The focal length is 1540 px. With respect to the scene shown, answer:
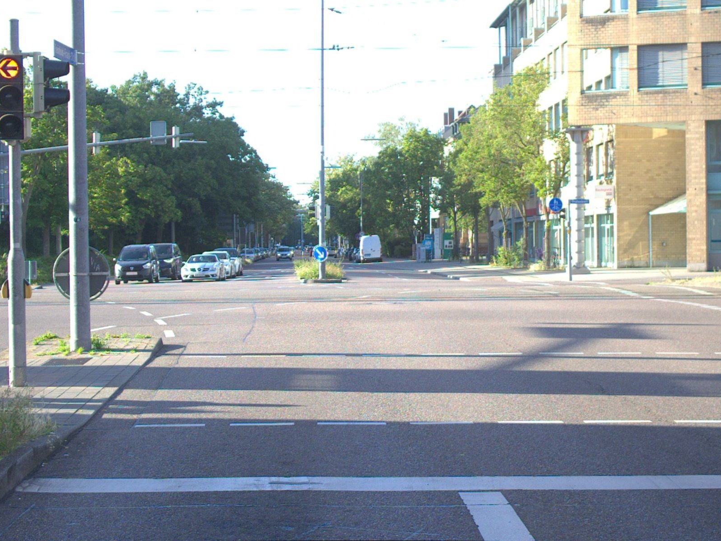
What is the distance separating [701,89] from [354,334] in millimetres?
51268

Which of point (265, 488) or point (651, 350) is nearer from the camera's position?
point (265, 488)

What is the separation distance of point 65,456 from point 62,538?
277 centimetres

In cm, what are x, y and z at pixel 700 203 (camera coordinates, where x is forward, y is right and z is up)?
(6979, 1534, 302)

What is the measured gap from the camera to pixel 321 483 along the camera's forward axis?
9506 mm

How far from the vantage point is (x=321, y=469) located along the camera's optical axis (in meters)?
10.00

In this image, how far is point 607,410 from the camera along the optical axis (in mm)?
13110

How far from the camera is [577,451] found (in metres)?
10.8

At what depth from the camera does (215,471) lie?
996 centimetres

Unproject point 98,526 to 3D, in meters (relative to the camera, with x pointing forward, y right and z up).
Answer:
(8.14, -1.38, -1.34)

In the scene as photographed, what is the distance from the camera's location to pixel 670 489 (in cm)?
927

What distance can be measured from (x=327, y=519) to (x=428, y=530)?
2.03 feet

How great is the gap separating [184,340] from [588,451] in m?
11.1

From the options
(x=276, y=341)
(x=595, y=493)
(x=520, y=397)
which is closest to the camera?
(x=595, y=493)

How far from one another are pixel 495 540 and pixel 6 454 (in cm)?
352

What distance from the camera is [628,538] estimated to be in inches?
308

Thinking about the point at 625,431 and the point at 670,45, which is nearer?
the point at 625,431

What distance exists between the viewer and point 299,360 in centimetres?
1787

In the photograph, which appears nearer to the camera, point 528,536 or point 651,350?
point 528,536

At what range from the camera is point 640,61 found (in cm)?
7080

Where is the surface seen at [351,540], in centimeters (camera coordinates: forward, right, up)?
(777, -4, -135)

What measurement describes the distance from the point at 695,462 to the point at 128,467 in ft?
12.4

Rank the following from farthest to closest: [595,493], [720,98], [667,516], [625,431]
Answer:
[720,98], [625,431], [595,493], [667,516]
